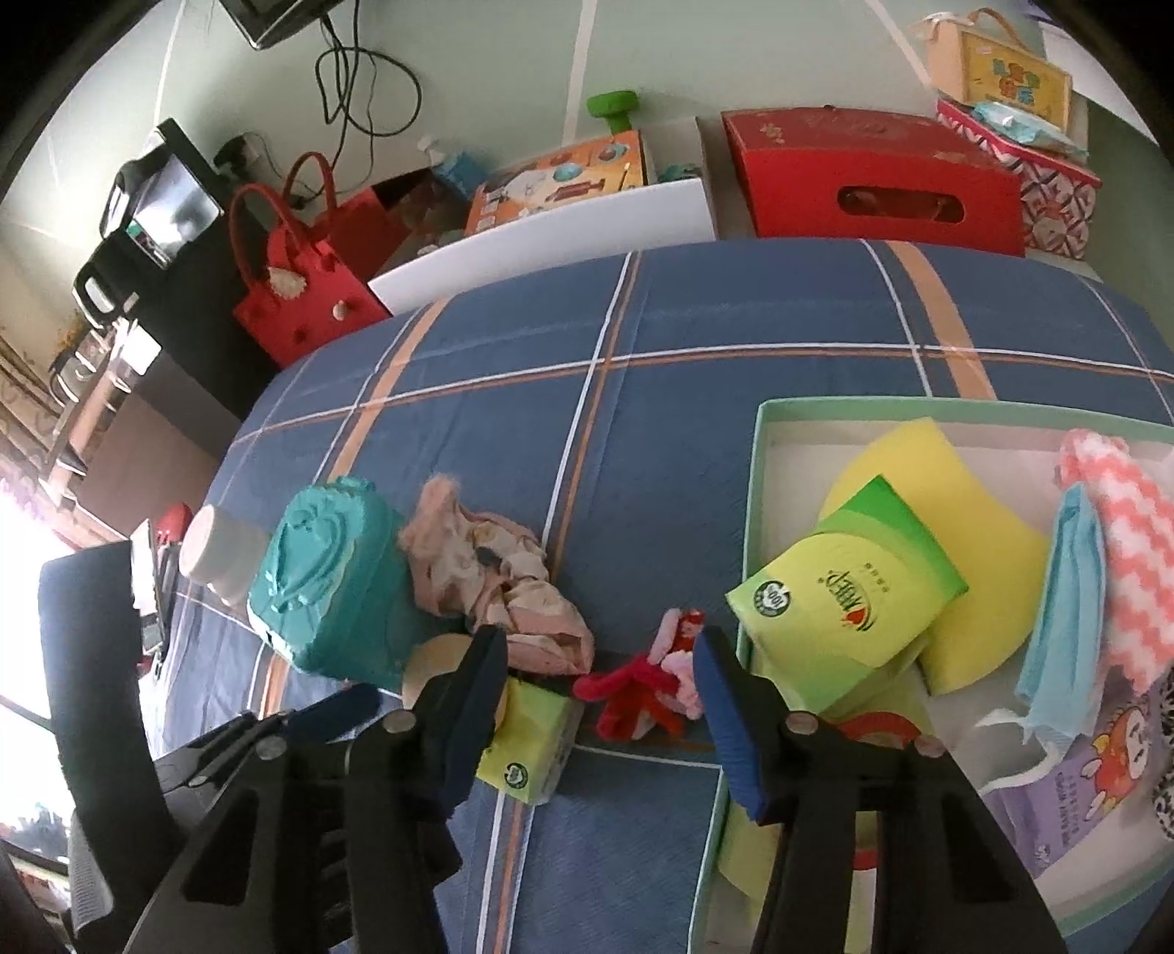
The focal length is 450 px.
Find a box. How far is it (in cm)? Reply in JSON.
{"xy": [825, 173], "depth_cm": 29.7}
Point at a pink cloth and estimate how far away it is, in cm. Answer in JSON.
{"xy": [478, 568], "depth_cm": 18.6}
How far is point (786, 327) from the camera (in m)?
0.239
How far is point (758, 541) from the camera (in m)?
0.171
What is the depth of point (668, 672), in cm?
15.5
